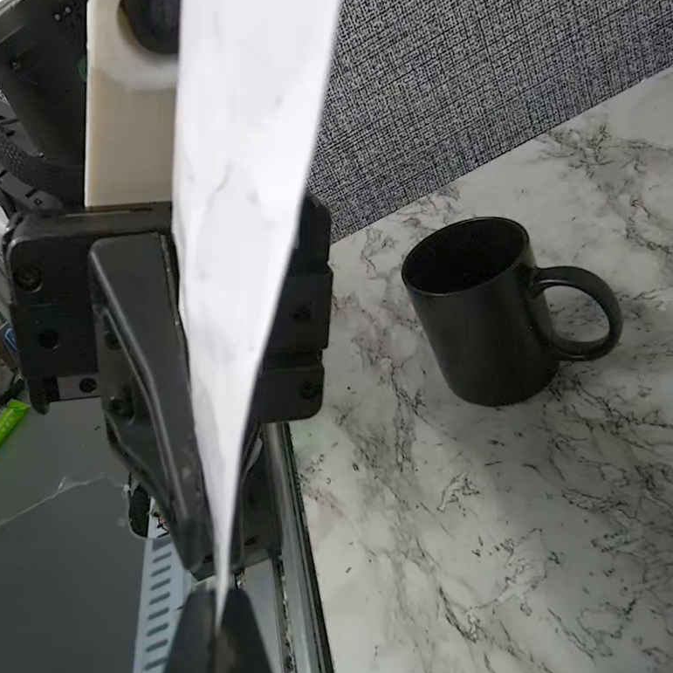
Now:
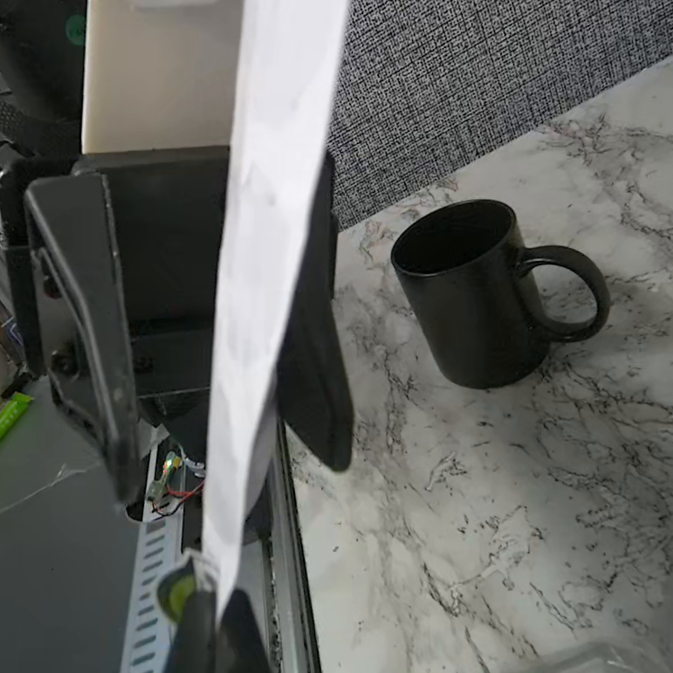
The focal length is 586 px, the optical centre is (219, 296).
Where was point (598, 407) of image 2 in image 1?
[610, 427]
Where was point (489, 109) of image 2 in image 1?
[489, 117]
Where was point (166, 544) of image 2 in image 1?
[173, 562]
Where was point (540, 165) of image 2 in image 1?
[543, 175]
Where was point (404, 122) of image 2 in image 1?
[405, 129]
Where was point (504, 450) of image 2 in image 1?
[516, 471]
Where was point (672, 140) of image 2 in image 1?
out of view
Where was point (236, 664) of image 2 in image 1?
on the gripper
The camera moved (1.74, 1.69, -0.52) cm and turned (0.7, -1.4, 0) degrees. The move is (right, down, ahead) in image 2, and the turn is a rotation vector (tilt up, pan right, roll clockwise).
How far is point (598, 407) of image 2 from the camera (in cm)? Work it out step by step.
Same point in image 1: (610, 427)
Lens distortion: small, but non-square pixels can throw off triangulation
Depth by eye: about 36.9 cm
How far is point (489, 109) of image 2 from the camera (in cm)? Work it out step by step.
Same point in image 1: (489, 117)
Lens distortion: small, but non-square pixels can throw off triangulation
Depth by eye: about 73.8 cm
